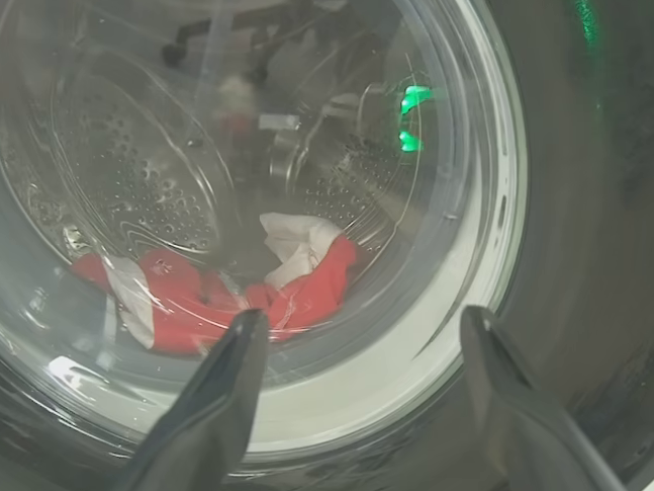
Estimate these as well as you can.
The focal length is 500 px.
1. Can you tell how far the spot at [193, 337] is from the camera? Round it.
Approx. 37cm
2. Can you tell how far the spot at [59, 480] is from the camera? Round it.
Approx. 31cm
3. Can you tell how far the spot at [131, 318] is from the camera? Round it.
Approx. 37cm
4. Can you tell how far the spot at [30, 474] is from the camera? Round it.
Approx. 31cm
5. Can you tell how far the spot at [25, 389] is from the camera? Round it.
Approx. 32cm
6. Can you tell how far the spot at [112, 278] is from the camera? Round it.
Approx. 38cm
